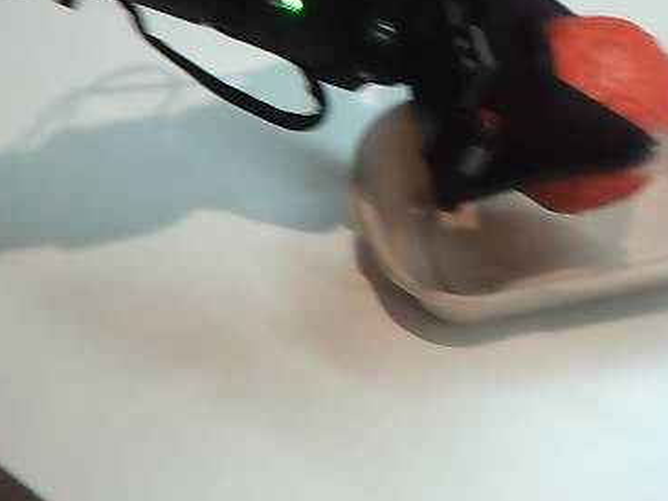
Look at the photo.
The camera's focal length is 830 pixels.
the orange @ (619, 66) z distance from camera: 293 mm
distant one of the spot at (362, 66), the spot at (366, 221): the spot at (366, 221)
closer: the spot at (500, 246) or the spot at (66, 92): the spot at (500, 246)
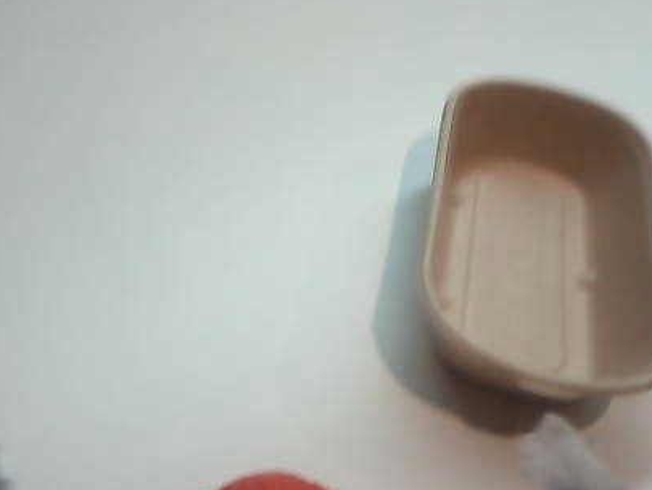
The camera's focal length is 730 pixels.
the spot at (205, 286) z distance from camera: 345 mm
distant one of the spot at (628, 145), the spot at (343, 394): the spot at (628, 145)
closer: the spot at (68, 366) or the spot at (398, 65): the spot at (68, 366)
